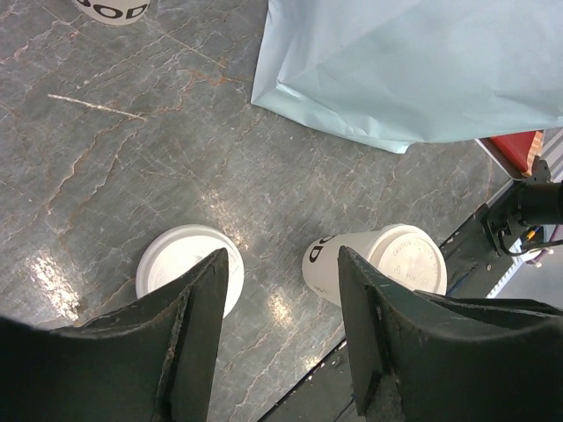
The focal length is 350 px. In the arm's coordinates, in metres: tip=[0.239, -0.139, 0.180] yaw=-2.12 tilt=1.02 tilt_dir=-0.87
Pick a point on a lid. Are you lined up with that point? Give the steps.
Lid: pixel (185, 245)
Where the gripper would land if it went straight down: (196, 244)
Error right in the picture ≈ -0.014 m
Error up in the picture ≈ 0.000 m
Picture right, in the arm's axes = (cos(yaw), sin(yaw)) = (cos(-2.12), sin(-2.12)) = (-0.522, -0.853)
Picture up, in the arm's axes = (-sin(yaw), cos(yaw)) = (0.853, -0.522)
Move = error right × picture right + error up × picture up = -0.014 × (-0.522, -0.853) + 0.000 × (0.853, -0.522) = (0.007, 0.012) m
New position = tip + move = (0.239, -0.139) + (0.007, 0.012) = (0.246, -0.127) m
Length of the move = √(0.007² + 0.012²) = 0.014 m
Lined up (within 0.02 m)? 0.014 < 0.02, so yes
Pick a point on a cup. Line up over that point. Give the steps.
Cup: pixel (401, 251)
Where the gripper would land if it went straight down: (196, 244)
Error right in the picture ≈ 0.132 m
Error up in the picture ≈ -0.005 m
Picture right, in the arm's axes = (cos(yaw), sin(yaw)) = (cos(-2.12), sin(-2.12)) = (-0.522, -0.853)
Picture up, in the arm's axes = (-sin(yaw), cos(yaw)) = (0.853, -0.522)
Move = error right × picture right + error up × picture up = 0.132 × (-0.522, -0.853) + (-0.005) × (0.853, -0.522) = (-0.073, -0.110) m
New position = tip + move = (0.239, -0.139) + (-0.073, -0.110) = (0.166, -0.249) m
Length of the move = √((-0.073)² + (-0.110)²) = 0.132 m
Already lined up (within 0.02 m)? 0.132 ≥ 0.02, so no
